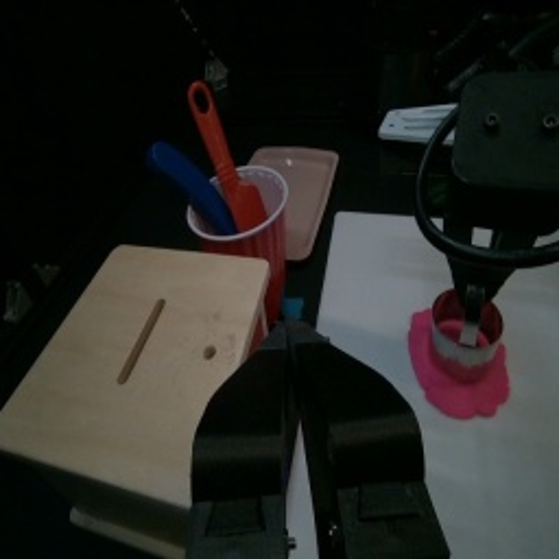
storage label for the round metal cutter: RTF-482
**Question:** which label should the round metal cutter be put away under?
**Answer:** it should go under RTF-482.

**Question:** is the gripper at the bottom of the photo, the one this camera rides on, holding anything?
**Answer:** no, its black jaws look closed with nothing held between them.

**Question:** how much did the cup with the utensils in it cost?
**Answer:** can't tell from a photo

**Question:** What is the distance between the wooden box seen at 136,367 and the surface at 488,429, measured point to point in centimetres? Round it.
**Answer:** 28 centimetres

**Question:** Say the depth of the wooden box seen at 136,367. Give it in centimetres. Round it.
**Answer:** 22 centimetres

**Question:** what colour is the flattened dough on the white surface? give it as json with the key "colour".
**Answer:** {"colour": "pink"}

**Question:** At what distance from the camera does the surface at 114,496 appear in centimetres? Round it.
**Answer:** 19 centimetres

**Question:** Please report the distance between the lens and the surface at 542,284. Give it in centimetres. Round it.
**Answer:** 36 centimetres

